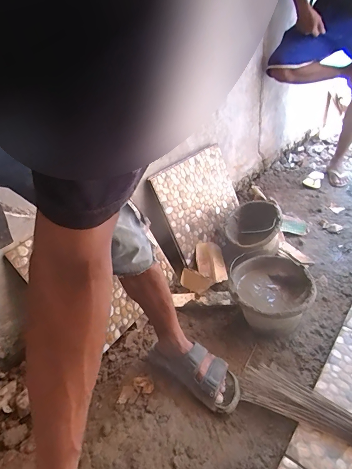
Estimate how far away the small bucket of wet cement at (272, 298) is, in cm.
93.9
